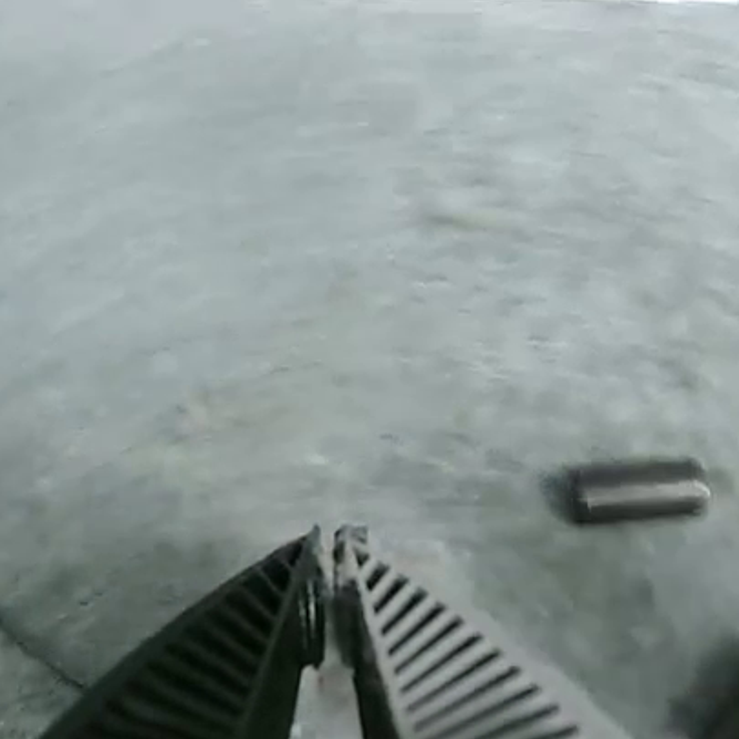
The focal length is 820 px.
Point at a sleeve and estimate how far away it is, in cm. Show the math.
Location: (635, 489)
Endpoints: (551, 498), (707, 483)
Span in the image = √((707 - 551)² + (498 - 483)²) = 157 px
True span ≈ 4.1 cm
Distance from the camera = focal length × true span / span in the image = 820 × 4.1 / 157 = 21.4 cm
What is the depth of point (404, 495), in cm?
23.9
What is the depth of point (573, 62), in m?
0.358
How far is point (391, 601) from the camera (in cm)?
11.3
